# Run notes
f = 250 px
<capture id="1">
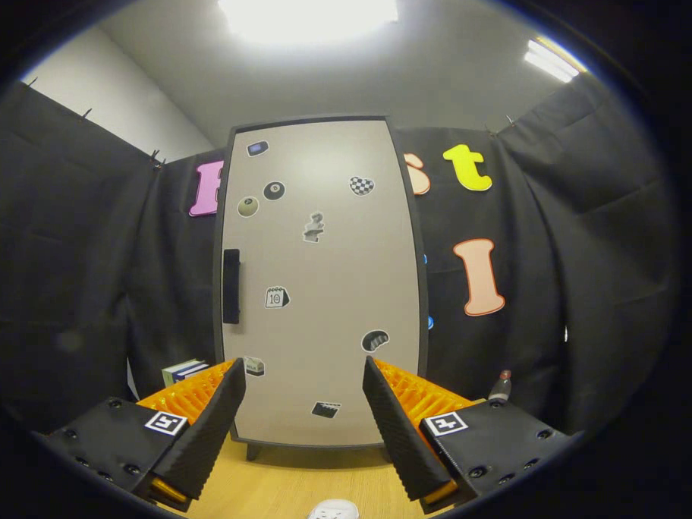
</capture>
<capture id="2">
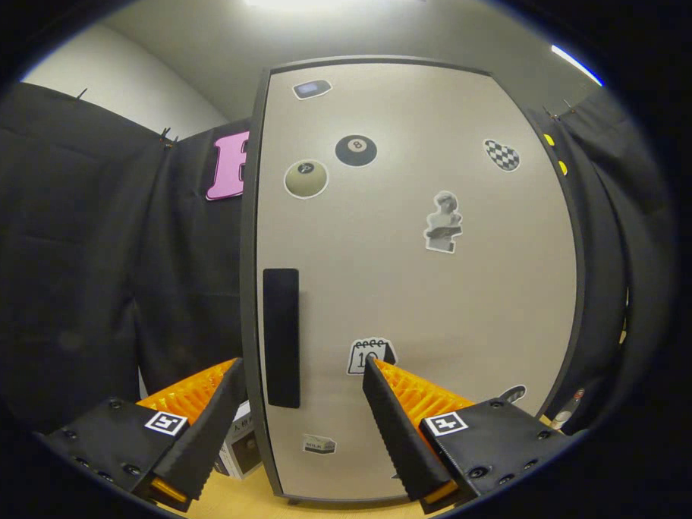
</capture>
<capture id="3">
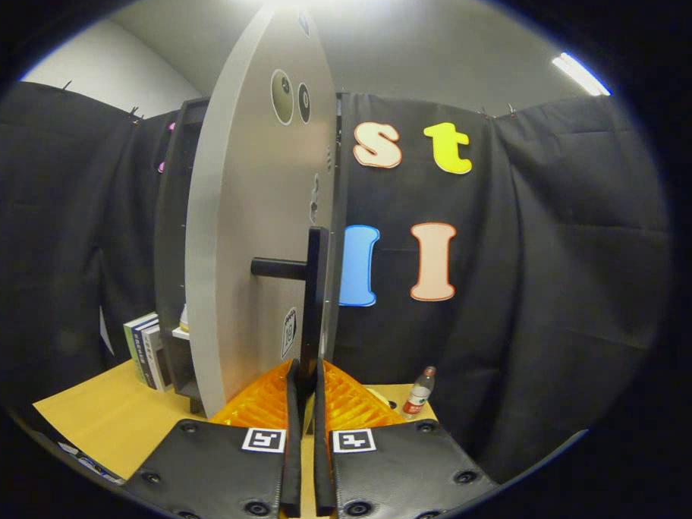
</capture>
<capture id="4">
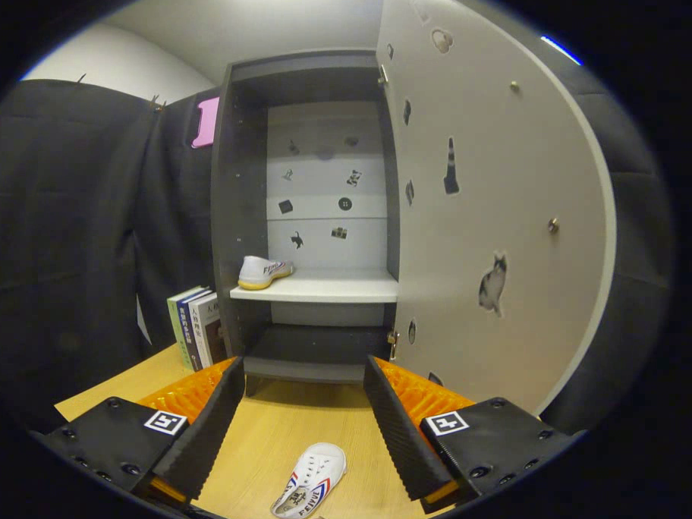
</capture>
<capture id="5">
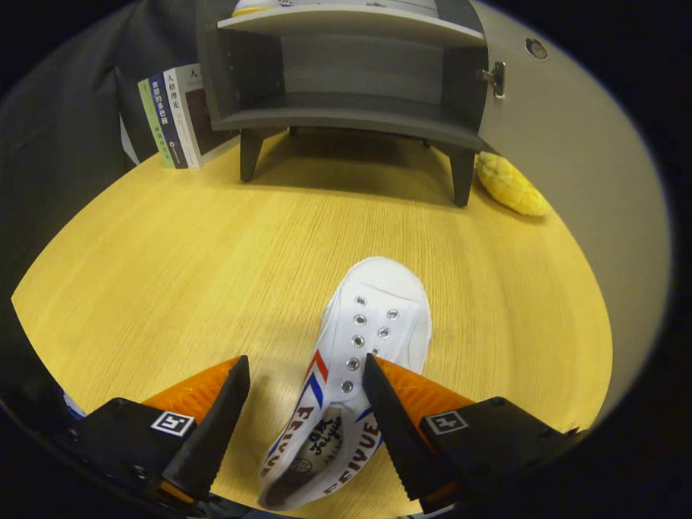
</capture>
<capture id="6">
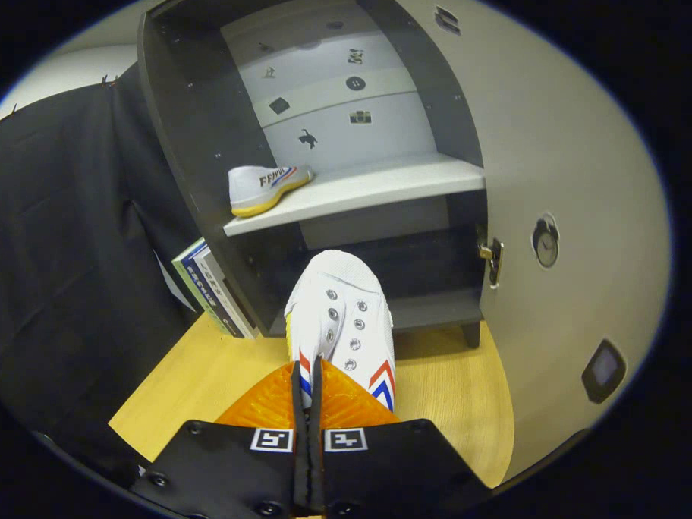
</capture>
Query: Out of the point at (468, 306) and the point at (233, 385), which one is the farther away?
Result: point at (233, 385)
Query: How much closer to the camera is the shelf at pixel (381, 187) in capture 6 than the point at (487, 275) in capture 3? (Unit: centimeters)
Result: 44.0
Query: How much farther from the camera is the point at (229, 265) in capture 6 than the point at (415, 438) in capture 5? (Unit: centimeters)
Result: 21.1
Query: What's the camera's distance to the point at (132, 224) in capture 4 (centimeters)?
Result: 78.1
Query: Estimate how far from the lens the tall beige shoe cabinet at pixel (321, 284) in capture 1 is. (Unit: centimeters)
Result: 41.8
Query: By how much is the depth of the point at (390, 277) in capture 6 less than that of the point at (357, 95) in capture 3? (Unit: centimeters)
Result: 26.2
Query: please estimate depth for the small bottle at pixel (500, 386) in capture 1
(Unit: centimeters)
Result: 53.2
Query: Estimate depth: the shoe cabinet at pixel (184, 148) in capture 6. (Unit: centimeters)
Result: 22.5
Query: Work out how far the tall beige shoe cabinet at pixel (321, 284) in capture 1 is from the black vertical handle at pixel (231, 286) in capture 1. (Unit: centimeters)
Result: 16.1
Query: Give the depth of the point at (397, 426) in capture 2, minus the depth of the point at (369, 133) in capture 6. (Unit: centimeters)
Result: -35.9
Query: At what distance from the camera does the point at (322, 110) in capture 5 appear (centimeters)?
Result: 24.5
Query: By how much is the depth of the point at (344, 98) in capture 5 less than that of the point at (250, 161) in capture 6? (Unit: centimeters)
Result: 5.3
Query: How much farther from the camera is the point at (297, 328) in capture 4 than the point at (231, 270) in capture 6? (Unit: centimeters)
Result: 35.0
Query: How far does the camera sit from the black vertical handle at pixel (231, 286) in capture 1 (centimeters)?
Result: 40.2
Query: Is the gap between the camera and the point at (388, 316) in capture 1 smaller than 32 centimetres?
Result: no
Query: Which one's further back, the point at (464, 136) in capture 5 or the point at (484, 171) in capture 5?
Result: point at (484, 171) in capture 5
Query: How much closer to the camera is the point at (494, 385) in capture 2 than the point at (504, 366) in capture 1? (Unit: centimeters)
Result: 52.0
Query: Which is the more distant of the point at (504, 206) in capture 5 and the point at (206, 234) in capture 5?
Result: point at (504, 206) in capture 5
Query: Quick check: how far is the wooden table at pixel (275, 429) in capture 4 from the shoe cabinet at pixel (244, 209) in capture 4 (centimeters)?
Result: 54.4
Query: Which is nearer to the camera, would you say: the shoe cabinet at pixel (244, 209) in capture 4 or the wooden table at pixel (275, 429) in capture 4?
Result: wooden table
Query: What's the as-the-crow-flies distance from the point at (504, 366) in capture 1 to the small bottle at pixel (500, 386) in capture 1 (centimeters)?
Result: 22.5
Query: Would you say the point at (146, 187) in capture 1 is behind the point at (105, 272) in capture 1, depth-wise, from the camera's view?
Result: yes
